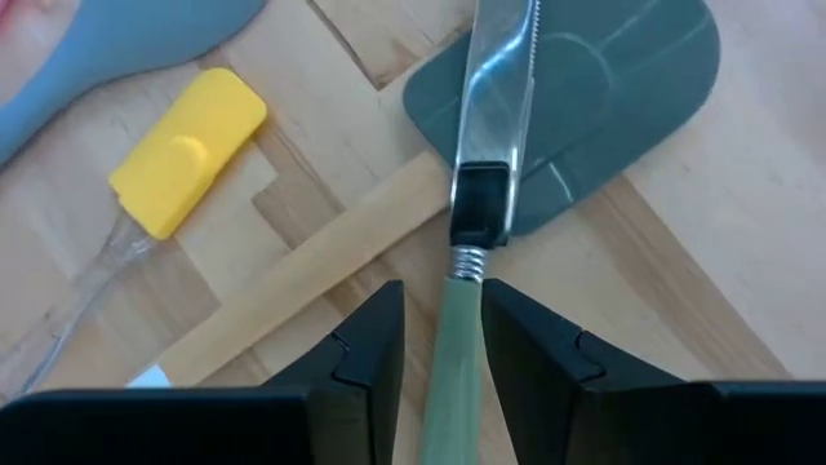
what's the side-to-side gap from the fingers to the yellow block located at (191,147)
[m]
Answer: left by 0.084
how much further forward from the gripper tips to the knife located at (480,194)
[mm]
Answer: 20
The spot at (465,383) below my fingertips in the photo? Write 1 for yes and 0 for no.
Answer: 1
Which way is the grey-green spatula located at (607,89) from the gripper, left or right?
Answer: right
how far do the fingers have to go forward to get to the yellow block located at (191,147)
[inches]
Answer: 1.7
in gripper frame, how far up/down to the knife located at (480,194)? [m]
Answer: up by 0.023
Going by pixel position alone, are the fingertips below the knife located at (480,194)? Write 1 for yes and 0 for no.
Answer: 1
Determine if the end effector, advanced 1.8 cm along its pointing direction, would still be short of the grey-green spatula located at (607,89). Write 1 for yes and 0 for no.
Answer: 1
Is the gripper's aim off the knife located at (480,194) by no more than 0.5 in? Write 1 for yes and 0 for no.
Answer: 0
